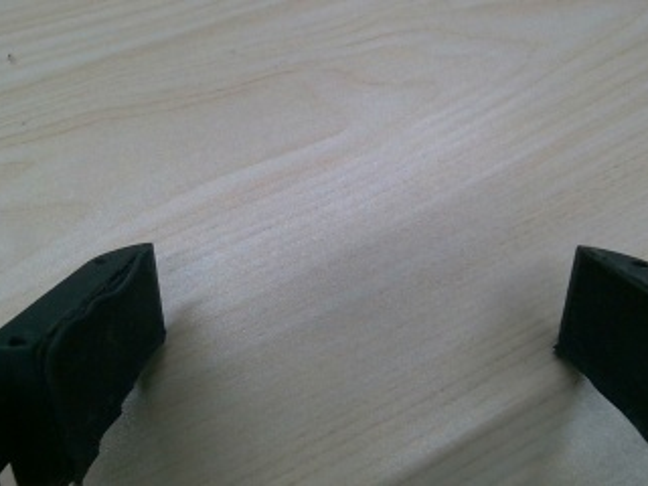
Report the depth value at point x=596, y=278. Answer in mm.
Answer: The camera is 80 millimetres from point x=596, y=278.
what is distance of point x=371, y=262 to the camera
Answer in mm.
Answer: Looks like 114 millimetres.
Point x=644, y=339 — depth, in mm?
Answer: About 72 millimetres.
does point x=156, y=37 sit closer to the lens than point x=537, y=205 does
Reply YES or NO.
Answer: NO
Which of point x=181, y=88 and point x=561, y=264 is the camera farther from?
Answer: It's point x=181, y=88.
